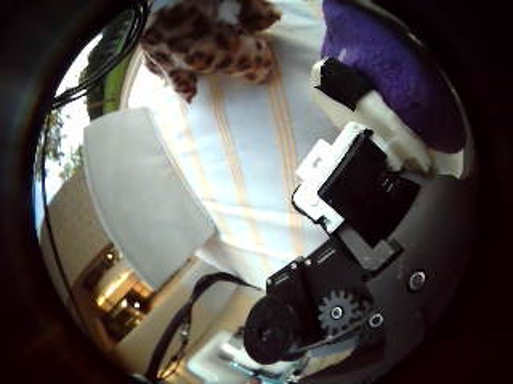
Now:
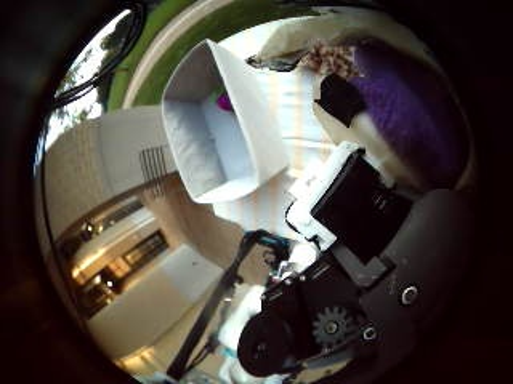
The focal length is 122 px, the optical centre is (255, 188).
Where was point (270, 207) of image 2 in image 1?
[226, 261]
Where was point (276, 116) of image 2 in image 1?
[182, 170]
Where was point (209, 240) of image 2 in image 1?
hidden
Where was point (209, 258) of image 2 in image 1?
hidden
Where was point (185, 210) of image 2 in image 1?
hidden
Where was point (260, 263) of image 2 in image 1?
hidden
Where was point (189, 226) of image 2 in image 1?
hidden
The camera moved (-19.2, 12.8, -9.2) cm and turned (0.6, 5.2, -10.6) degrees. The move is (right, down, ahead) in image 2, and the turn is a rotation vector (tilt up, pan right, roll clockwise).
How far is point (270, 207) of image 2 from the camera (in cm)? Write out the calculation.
Same point in image 1: (226, 261)
Lens distortion: too large to triangulate
Depth ≈ 38.8 cm
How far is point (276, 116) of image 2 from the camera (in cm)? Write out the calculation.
Same point in image 1: (182, 170)
Lens distortion: too large to triangulate
Depth ≈ 27.6 cm
